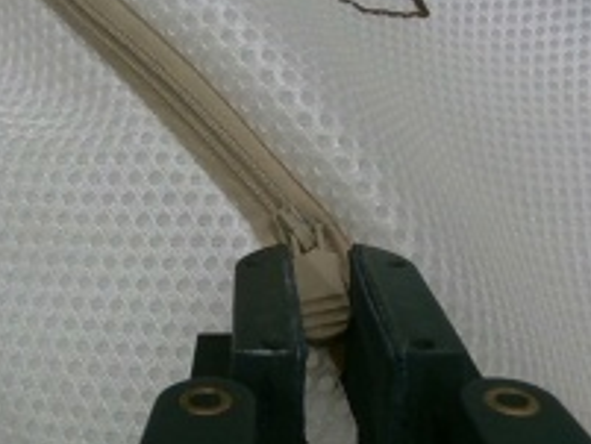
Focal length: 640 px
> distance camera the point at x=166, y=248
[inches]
4.0in from the camera.
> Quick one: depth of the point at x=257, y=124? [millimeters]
That's 110mm.
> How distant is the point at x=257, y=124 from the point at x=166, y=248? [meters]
About 0.026m.
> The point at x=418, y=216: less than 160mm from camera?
yes
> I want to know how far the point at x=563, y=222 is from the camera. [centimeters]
Roughly 14.8cm from the viewpoint.
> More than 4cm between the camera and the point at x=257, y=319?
yes
